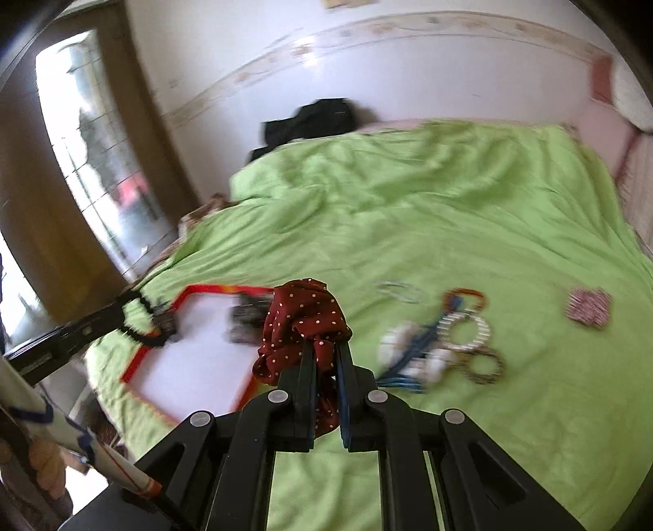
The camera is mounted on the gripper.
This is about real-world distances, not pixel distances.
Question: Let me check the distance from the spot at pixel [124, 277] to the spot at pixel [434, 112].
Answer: 143.4 cm

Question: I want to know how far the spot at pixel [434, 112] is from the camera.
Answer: 62.1 cm

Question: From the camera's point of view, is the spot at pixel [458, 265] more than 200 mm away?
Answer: Yes

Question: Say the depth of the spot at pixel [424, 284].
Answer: 37.3 cm

